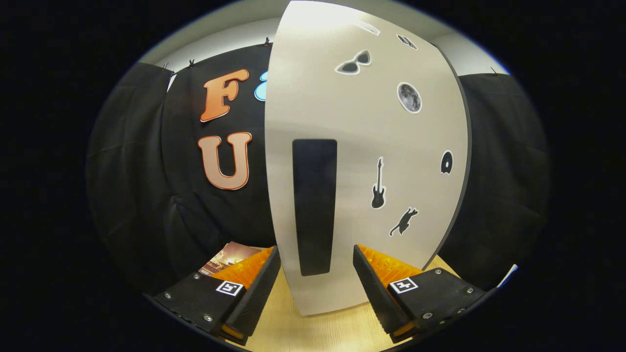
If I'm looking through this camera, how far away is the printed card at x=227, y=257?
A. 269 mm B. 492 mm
B
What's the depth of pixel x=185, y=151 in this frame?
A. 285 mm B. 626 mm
B
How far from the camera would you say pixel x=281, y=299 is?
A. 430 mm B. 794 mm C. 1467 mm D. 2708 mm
A
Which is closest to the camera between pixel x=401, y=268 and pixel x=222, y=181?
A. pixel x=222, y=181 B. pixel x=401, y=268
B
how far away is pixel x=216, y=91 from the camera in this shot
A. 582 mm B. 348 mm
A
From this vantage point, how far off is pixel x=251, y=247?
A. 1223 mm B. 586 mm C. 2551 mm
B
